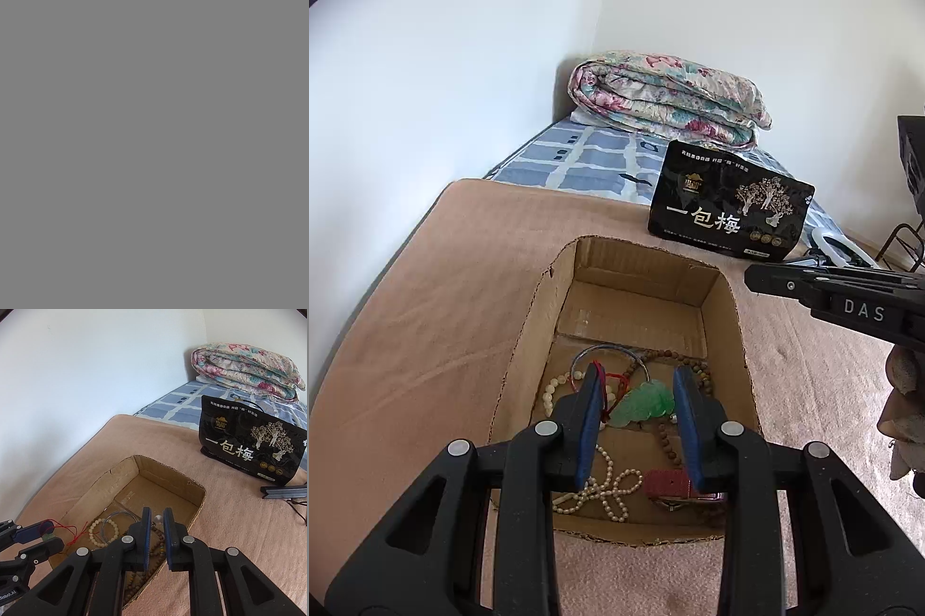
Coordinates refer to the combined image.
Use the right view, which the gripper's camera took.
- straight-line distance the open cardboard box @ (724,304) to the surface at (695,450): 228 mm
- the surface at (579,385) depth (from camera): 246 mm
- 3D dist the surface at (704,366) to the surface at (533,434): 233 mm
- farthest of the open cardboard box @ (724,304) and the surface at (722,166): the surface at (722,166)
- closest to lens, the surface at (400,376) or the surface at (533,434): the surface at (533,434)
- foreground pick, the surface at (704,366) vs the surface at (695,450): the surface at (695,450)
